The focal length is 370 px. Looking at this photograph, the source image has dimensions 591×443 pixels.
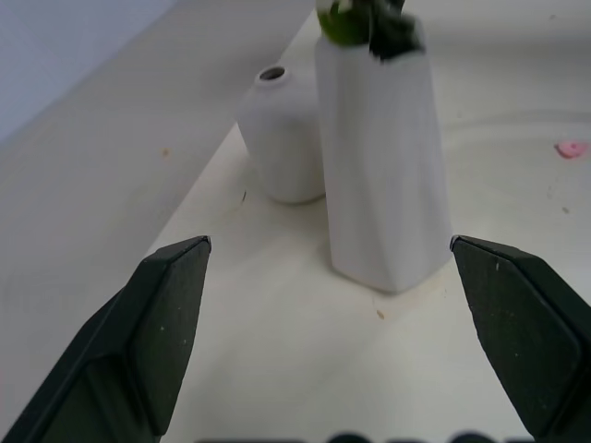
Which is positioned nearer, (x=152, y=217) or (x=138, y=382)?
(x=138, y=382)

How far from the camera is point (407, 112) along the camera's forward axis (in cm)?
14.8

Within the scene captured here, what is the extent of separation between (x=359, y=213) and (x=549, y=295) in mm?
113

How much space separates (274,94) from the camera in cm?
23.9

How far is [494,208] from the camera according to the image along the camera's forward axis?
23.8 centimetres

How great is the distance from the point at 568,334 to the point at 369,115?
0.109 m

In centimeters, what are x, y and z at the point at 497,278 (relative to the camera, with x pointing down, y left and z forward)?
(1.2, -4.6, 8.2)

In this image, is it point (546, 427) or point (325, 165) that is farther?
point (325, 165)

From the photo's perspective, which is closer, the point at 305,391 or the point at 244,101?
the point at 305,391

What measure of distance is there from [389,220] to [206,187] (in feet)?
0.636

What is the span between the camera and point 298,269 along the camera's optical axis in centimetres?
23.7

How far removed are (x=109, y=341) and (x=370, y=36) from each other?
12.5 centimetres

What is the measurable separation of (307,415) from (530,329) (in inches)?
5.41

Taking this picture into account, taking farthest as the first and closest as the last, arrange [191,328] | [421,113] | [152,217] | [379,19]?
[152,217], [421,113], [379,19], [191,328]

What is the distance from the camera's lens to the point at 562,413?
0.207ft

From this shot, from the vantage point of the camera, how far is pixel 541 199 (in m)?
0.235

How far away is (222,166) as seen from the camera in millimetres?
338

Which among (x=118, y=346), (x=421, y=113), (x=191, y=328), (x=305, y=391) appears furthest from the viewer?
(x=305, y=391)

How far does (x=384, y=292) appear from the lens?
213mm

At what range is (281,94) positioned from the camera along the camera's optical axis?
0.782 ft

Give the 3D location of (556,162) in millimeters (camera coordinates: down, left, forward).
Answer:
(-43, -183, 252)

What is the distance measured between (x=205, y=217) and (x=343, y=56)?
19.3cm

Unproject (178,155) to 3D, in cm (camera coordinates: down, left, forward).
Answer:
(-7.1, 12.2, 37.6)
